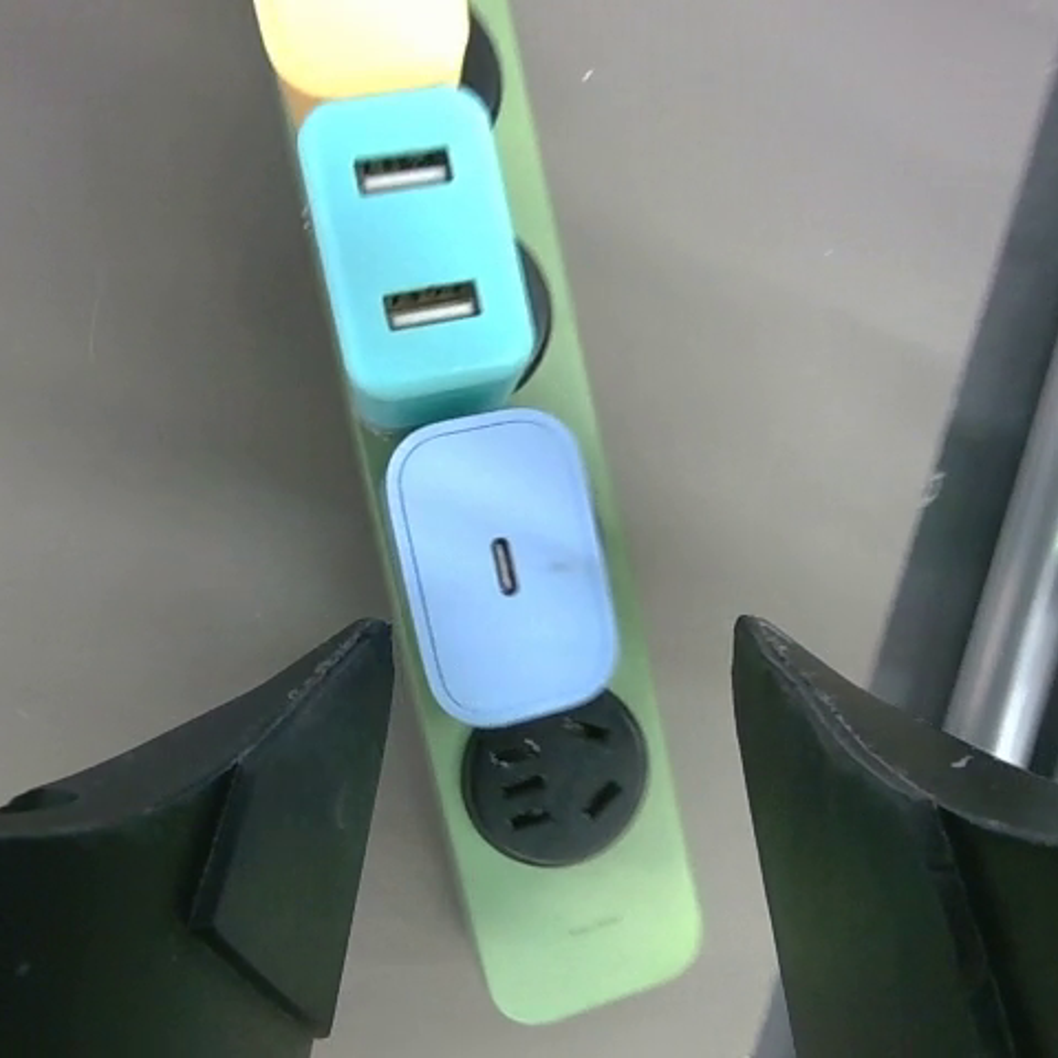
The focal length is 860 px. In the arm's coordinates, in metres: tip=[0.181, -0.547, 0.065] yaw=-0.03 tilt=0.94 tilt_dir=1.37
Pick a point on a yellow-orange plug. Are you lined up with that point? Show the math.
Yellow-orange plug: pixel (366, 34)
Spot straight below the gripper: (559, 641)
Offset right in the image ≈ -0.034 m
Offset up in the image ≈ 0.083 m
Image right, in the arm's axes = (cos(yaw), sin(yaw)) = (cos(-0.03), sin(-0.03)) = (1.000, -0.030)
Image up, in the arm's axes = (-sin(yaw), cos(yaw)) = (0.030, 1.000)
Move = offset right × image right + offset up × image up = -0.034 × (1.000, -0.030) + 0.083 × (0.030, 1.000) = (-0.032, 0.084) m
Target = tip + move = (0.181, -0.547) + (-0.032, 0.084) = (0.149, -0.463) m
Distance to move = √((-0.032)² + 0.084²) = 0.090 m
Lined up (within 0.02 m)? 0.090 ≥ 0.02, so no
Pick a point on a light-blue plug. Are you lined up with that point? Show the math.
Light-blue plug: pixel (497, 563)
Spot straight below the gripper: (559, 641)
Offset right in the image ≈ -0.015 m
Offset up in the image ≈ 0.013 m
Image right, in the arm's axes = (cos(yaw), sin(yaw)) = (cos(-0.03), sin(-0.03)) = (1.000, -0.030)
Image up, in the arm's axes = (-sin(yaw), cos(yaw)) = (0.030, 1.000)
Move = offset right × image right + offset up × image up = -0.015 × (1.000, -0.030) + 0.013 × (0.030, 1.000) = (-0.015, 0.013) m
Target = tip + move = (0.181, -0.547) + (-0.015, 0.013) = (0.166, -0.534) m
Distance to move = √((-0.015)² + 0.013²) = 0.01985 m
Lined up (within 0.02 m)? 0.01985 < 0.02, so yes
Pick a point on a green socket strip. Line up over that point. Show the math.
Green socket strip: pixel (583, 940)
Spot straight below the gripper: (559, 641)
Offset right in the image ≈ 0.009 m
Offset up in the image ≈ -0.062 m
Image right, in the arm's axes = (cos(yaw), sin(yaw)) = (cos(-0.03), sin(-0.03)) = (1.000, -0.030)
Image up, in the arm's axes = (-sin(yaw), cos(yaw)) = (0.030, 1.000)
Move = offset right × image right + offset up × image up = 0.009 × (1.000, -0.030) + (-0.062) × (0.030, 1.000) = (0.007, -0.062) m
Target = tip + move = (0.181, -0.547) + (0.007, -0.062) = (0.188, -0.609) m
Distance to move = √(0.007² + (-0.062)²) = 0.062 m
Lined up before moving (within 0.02 m)? 0.062 ≥ 0.02, so no
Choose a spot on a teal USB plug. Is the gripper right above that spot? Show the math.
Teal USB plug: pixel (415, 265)
Spot straight below the gripper: (559, 641)
Offset right in the image ≈ -0.027 m
Offset up in the image ≈ 0.052 m
Image right, in the arm's axes = (cos(yaw), sin(yaw)) = (cos(-0.03), sin(-0.03)) = (1.000, -0.030)
Image up, in the arm's axes = (-sin(yaw), cos(yaw)) = (0.030, 1.000)
Move = offset right × image right + offset up × image up = -0.027 × (1.000, -0.030) + 0.052 × (0.030, 1.000) = (-0.025, 0.053) m
Target = tip + move = (0.181, -0.547) + (-0.025, 0.053) = (0.156, -0.494) m
Distance to move = √((-0.025)² + 0.053²) = 0.059 m
Lined up (within 0.02 m)? 0.059 ≥ 0.02, so no
